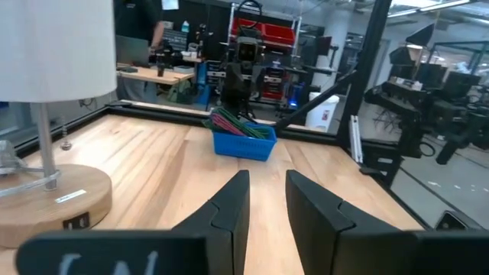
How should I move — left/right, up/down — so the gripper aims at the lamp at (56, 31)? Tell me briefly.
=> That's 0.178 m left and 0.071 m up.
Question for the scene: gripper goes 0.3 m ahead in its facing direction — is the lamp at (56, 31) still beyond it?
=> nope
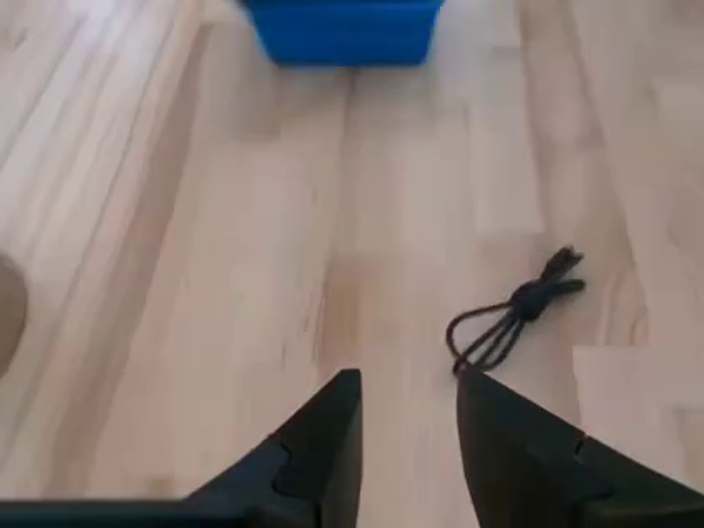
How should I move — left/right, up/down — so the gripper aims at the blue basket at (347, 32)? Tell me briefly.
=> That's 0.024 m left and 0.109 m up.
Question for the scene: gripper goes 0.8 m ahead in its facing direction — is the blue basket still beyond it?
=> nope
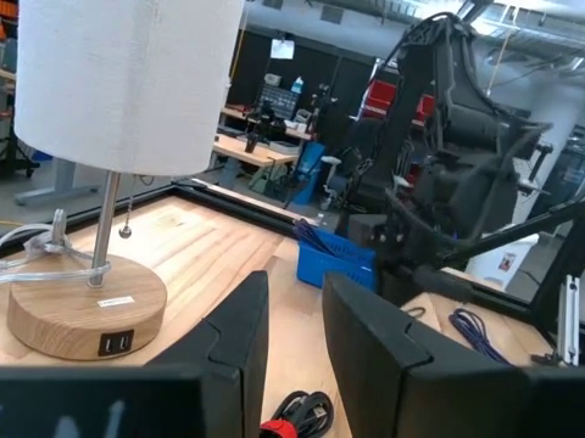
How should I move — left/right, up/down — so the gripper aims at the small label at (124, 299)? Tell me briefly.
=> That's 0.140 m left and 0.140 m down.
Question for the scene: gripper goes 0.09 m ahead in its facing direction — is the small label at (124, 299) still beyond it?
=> yep
